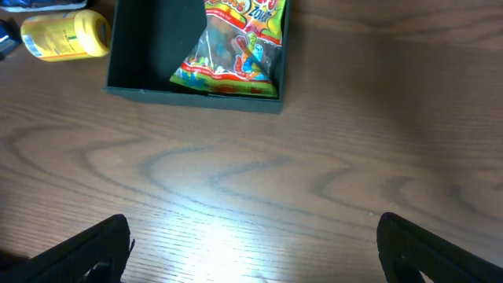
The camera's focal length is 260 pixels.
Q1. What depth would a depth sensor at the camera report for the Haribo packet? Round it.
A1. 12in

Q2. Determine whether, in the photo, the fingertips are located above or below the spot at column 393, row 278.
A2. above

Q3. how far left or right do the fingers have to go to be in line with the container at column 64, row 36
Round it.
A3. 9in left

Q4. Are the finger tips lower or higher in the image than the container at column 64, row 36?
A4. lower

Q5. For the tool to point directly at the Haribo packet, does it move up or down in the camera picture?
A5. up

